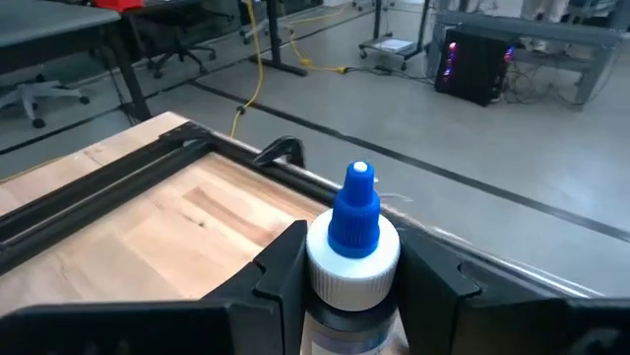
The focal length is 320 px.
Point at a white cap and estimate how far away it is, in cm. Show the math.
Location: (350, 281)
Edges: (309, 256), (396, 266)
Size in pixels = sqrt((396 - 309)^2 + (266 - 256)^2) = 88 px
Real size: about 2.3 cm
Distance from the camera = focal length * real size / size in pixels = 320 * 2.3 / 88 = 8.4 cm
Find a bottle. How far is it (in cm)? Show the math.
Location: (352, 242)
Edges: (308, 257), (397, 260)
Size in pixels = sqrt((397 - 308)^2 + (260 - 257)^2) = 89 px
Real size: about 2.4 cm
Distance from the camera = focal length * real size / size in pixels = 320 * 2.4 / 89 = 8.6 cm
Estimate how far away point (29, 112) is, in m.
2.33
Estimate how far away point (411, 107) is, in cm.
253.9
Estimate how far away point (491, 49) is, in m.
2.36
